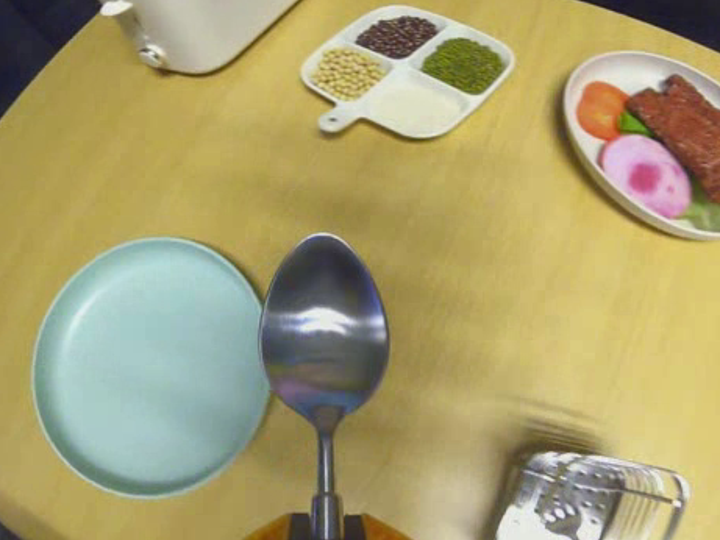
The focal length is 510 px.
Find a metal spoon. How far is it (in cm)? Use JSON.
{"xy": [324, 328], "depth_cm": 15.6}
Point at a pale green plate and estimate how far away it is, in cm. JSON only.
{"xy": [150, 386], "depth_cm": 36.8}
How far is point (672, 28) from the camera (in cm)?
40.4
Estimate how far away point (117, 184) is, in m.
0.445
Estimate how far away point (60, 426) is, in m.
0.364
